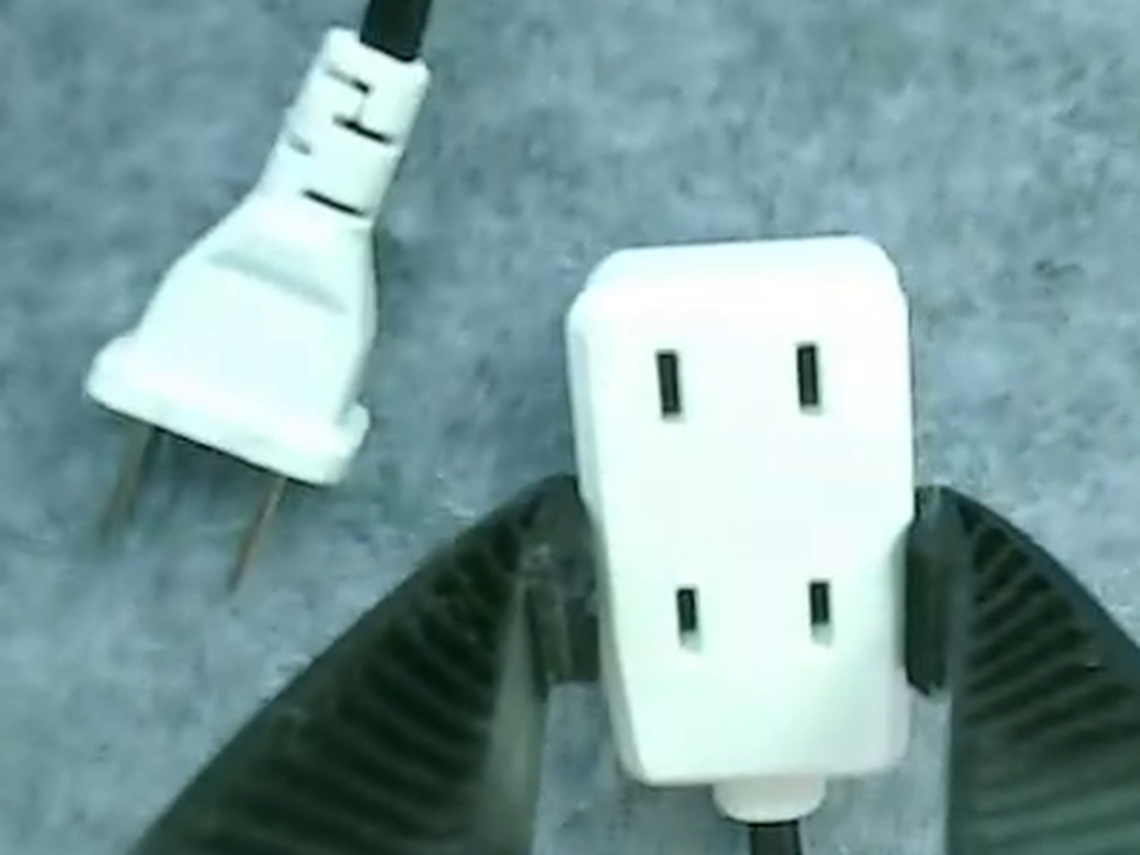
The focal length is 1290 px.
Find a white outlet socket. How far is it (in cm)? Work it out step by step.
Pixel: (744, 418)
Edges: (732, 245), (763, 784)
Apparent size = √((763 − 732)² + (784 − 245)²) = 540 px
True size ≈ 4.9 cm
Distance = focal length × true size / apparent size = 1290 × 4.9 / 540 = 11.7 cm
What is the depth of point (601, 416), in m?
0.110
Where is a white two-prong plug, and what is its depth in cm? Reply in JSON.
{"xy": [241, 338], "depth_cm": 11.3}
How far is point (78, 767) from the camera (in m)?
0.132
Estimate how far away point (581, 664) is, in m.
0.108
